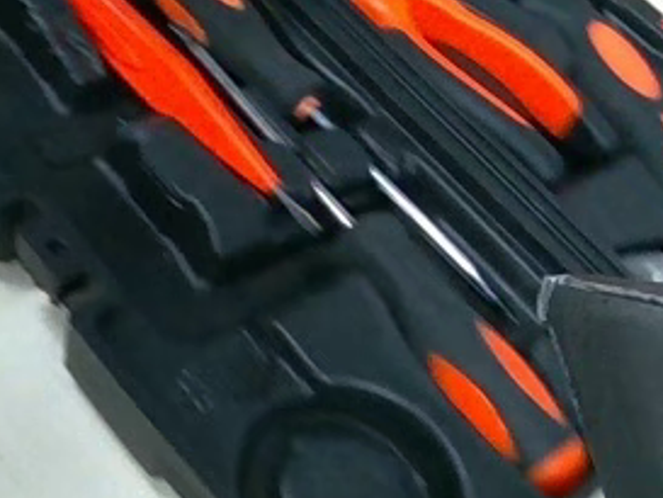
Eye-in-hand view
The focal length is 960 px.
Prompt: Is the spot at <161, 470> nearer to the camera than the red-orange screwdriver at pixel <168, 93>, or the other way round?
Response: the spot at <161, 470>

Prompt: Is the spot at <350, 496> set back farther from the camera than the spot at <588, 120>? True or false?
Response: false

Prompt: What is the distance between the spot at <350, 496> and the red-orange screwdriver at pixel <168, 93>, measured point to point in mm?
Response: approximately 128 mm

